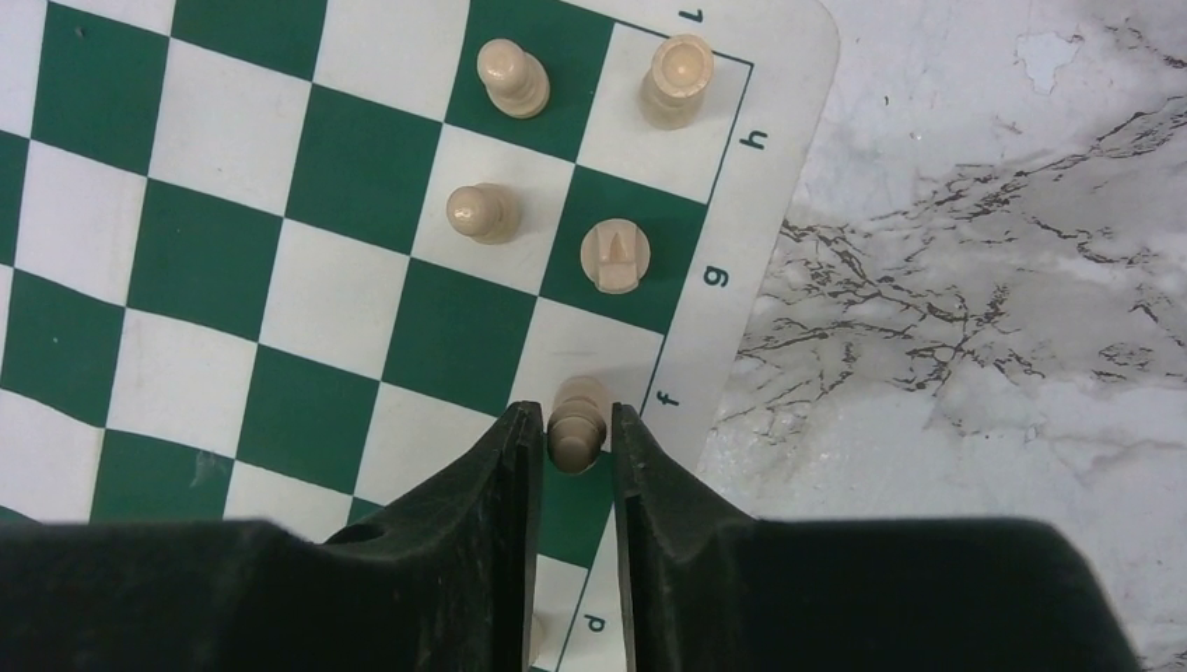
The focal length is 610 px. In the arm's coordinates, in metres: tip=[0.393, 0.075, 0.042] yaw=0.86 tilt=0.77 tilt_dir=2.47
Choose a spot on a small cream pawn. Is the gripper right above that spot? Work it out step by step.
Small cream pawn: pixel (513, 76)
Spot straight below the gripper: (575, 416)
Offset right in the image ≈ -0.013 m
Offset up in the image ≈ 0.079 m
Image right, in the arm's axes = (cos(yaw), sin(yaw)) = (cos(0.86), sin(0.86)) = (0.652, 0.758)
Image up, in the arm's axes = (-sin(yaw), cos(yaw)) = (-0.758, 0.652)
Move = offset right * image right + offset up * image up = -0.013 * (0.652, 0.758) + 0.079 * (-0.758, 0.652) = (-0.068, 0.042) m
Target = tip + move = (0.393, 0.075) + (-0.068, 0.042) = (0.325, 0.117) m
Distance to move = sqrt((-0.068)^2 + 0.042^2) = 0.080 m
Lined up (within 0.02 m)? 0.080 >= 0.02, so no
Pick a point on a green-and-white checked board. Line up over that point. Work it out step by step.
Green-and-white checked board: pixel (269, 343)
Spot straight below the gripper: (575, 416)
Offset right in the image ≈ -0.089 m
Offset up in the image ≈ 0.016 m
Image right, in the arm's axes = (cos(yaw), sin(yaw)) = (cos(0.86), sin(0.86)) = (0.652, 0.758)
Image up, in the arm's axes = (-sin(yaw), cos(yaw)) = (-0.758, 0.652)
Move = offset right * image right + offset up * image up = -0.089 * (0.652, 0.758) + 0.016 * (-0.758, 0.652) = (-0.070, -0.057) m
Target = tip + move = (0.393, 0.075) + (-0.070, -0.057) = (0.323, 0.018) m
Distance to move = sqrt((-0.070)^2 + (-0.057)^2) = 0.090 m
Lined up before the move (within 0.02 m)? 0.090 >= 0.02, so no
